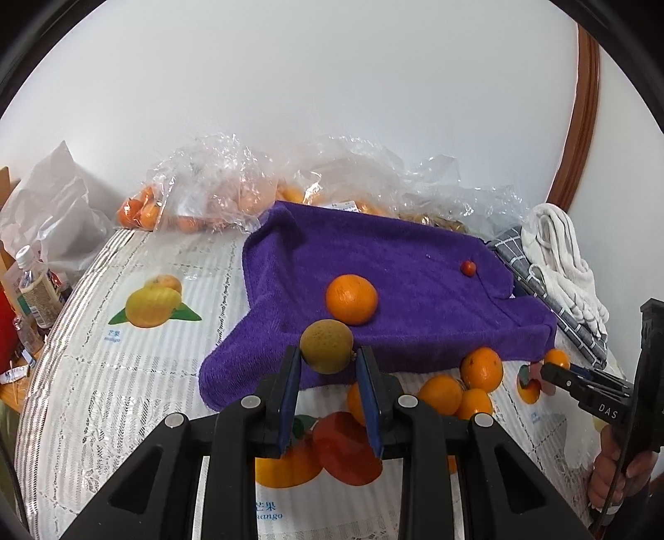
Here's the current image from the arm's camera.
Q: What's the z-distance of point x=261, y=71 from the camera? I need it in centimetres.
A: Looks like 27.4 cm.
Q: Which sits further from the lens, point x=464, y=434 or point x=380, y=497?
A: It's point x=380, y=497.
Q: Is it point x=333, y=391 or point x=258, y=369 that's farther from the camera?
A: That would be point x=333, y=391.
